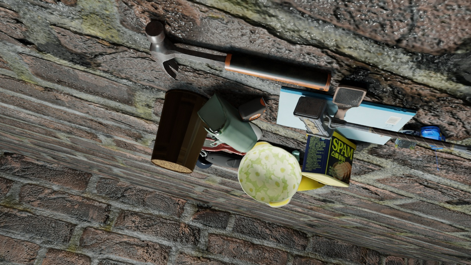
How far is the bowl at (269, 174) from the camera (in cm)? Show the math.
Edge pixels: (240, 162), (298, 186)
True size parallel to the image plane ≈ 19.2 cm
Size in the image = √((298 - 240)² + (186 - 162)²) = 63 px
Focal length ≈ 340 px
Distance = focal length × true size / size in the image = 340 × 19.2 / 63 = 103.6 cm
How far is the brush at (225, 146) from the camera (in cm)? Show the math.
Edge pixels: (204, 140), (245, 154)
True size parallel to the image plane ≈ 13.6 cm
Size in the image = √((245 - 204)² + (154 - 140)²) = 43 px
Distance = focal length × true size / size in the image = 340 × 13.6 / 43 = 107.5 cm
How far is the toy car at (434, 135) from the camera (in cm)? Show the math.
Edge pixels: (420, 130), (439, 168)
True size parallel to the image plane ≈ 8.5 cm
Size in the image = √((439 - 420)² + (168 - 130)²) = 42 px
Distance = focal length × true size / size in the image = 340 × 8.5 / 42 = 68.8 cm
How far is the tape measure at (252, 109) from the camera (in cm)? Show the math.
Edge pixels: (240, 115), (266, 104)
True size parallel to the image plane ≈ 6.1 cm
Size in the image = √((266 - 240)² + (115 - 104)²) = 28 px
Distance = focal length × true size / size in the image = 340 × 6.1 / 28 = 74.1 cm
